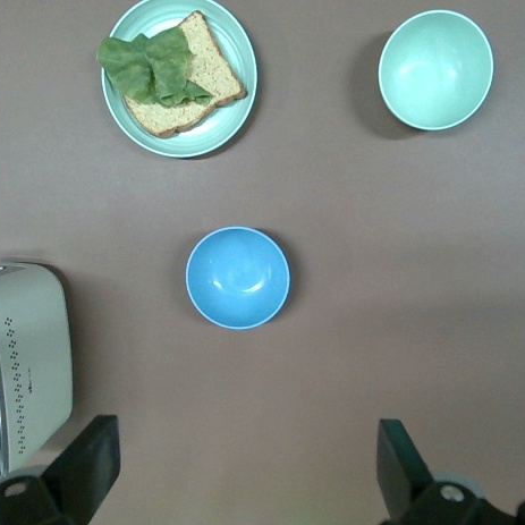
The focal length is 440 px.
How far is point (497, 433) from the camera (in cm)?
64.6
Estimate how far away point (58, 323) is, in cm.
59.2
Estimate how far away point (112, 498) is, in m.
0.69
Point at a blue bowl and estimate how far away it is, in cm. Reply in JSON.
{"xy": [236, 274], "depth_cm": 61.5}
